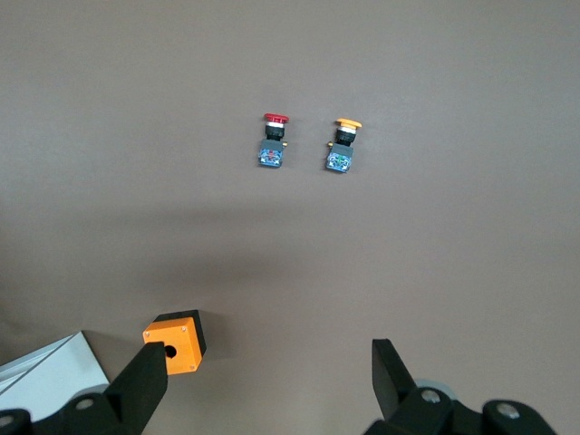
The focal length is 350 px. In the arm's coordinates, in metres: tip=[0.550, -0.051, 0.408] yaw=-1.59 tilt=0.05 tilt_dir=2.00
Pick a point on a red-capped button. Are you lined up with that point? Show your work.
Red-capped button: at (273, 117)
Where the gripper would land: (294, 220)
Offset right in the picture: about -0.029 m
Offset up in the picture: about 0.159 m
Picture right, in the arm's axes = (cos(yaw), sin(yaw)) = (cos(-1.59), sin(-1.59)) = (-0.019, -1.000)
Picture up, in the arm's axes = (-sin(yaw), cos(yaw)) = (1.000, -0.019)
Move = offset right * picture right + offset up * picture up = -0.029 * (-0.019, -1.000) + 0.159 * (1.000, -0.019) = (0.160, 0.026) m
New position = tip + move = (0.550, -0.051) + (0.160, 0.026) = (0.710, -0.025) m
Distance to move = sqrt(0.160^2 + 0.026^2) = 0.162 m
Lined up (within 0.02 m)? 0.162 >= 0.02, so no
